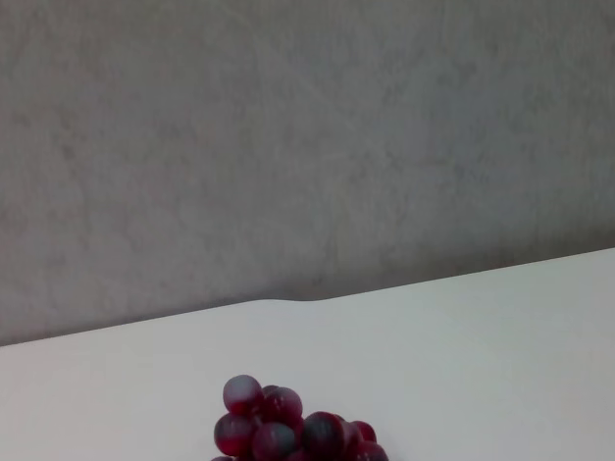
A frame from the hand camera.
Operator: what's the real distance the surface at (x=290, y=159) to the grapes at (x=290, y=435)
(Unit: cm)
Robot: About 29.0 centimeters
